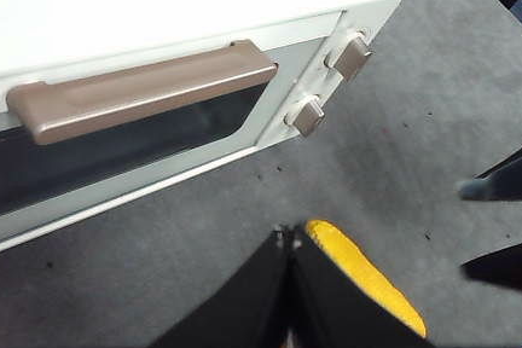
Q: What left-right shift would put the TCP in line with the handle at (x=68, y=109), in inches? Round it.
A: I need to move sideways to line up with the handle at (x=68, y=109), and the move is 4 inches left.
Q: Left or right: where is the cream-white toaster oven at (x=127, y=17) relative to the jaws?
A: To reach the cream-white toaster oven at (x=127, y=17), the hand has to go left.
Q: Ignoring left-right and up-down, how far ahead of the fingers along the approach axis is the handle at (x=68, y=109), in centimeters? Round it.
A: The gripper's remaining advance to be level with the handle at (x=68, y=109) is 12 centimeters.
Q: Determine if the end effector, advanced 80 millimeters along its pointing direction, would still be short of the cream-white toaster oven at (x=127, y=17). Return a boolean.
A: True
